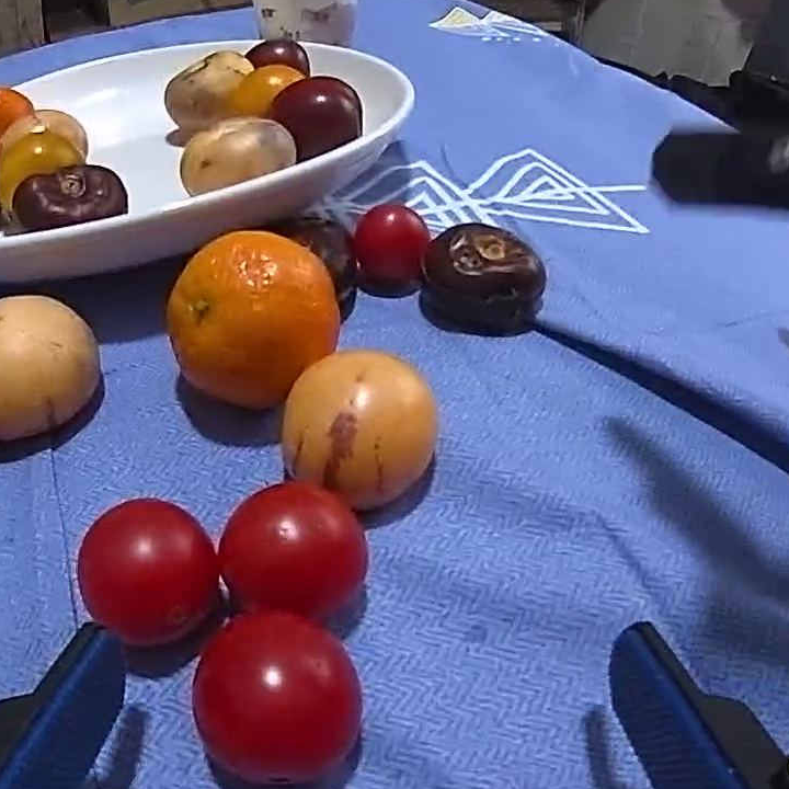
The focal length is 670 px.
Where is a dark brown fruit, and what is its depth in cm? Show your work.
Pixel: (482, 275)
Endpoints: (424, 268), (543, 289)
Size in the image = √((543 - 424)² + (289 - 268)²) = 121 px
Real size ≈ 3.9 cm
Distance from the camera = focal length · real size / size in the image = 670 · 3.9 / 121 = 21.6 cm
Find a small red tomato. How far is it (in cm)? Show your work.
Pixel: (392, 244)
Endpoints: (387, 293), (393, 203)
Size in the image = √((393 - 387)² + (293 - 203)²) = 90 px
Real size ≈ 3.1 cm
Distance from the camera = focal length · real size / size in the image = 670 · 3.1 / 90 = 23.1 cm
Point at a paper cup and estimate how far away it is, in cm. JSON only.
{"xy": [305, 1], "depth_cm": 32.7}
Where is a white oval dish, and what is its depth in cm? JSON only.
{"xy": [135, 138], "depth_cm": 30.7}
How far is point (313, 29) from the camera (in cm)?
34.2
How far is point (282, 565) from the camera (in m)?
0.128
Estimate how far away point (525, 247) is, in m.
0.211
